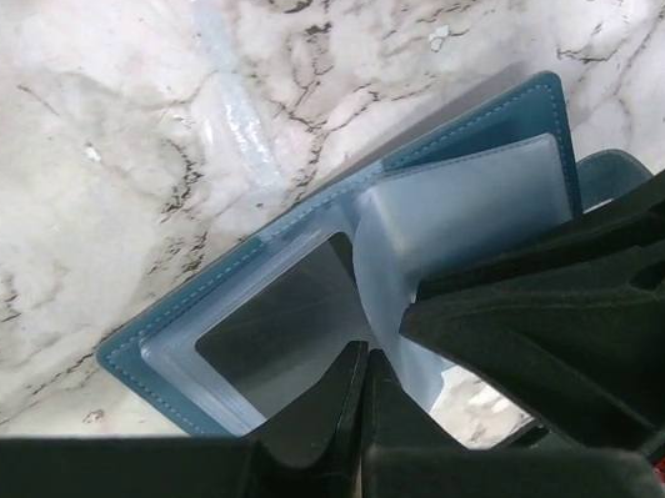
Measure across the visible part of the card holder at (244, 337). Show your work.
Physical span ≈ 15.3 cm
Edge pixels: (184, 427), (574, 163)
Apparent span = √((574 - 184)² + (427 - 163)²) = 471 px
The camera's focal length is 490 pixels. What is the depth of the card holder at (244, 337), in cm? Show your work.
Distance = focal length × physical span / apparent span = 490 × 15.3 / 471 = 15.9 cm
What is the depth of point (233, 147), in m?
0.130
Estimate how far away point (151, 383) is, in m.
0.144
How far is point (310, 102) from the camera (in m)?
0.134
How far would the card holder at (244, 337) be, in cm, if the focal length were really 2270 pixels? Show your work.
Distance = focal length × physical span / apparent span = 2270 × 15.3 / 471 = 73.7 cm
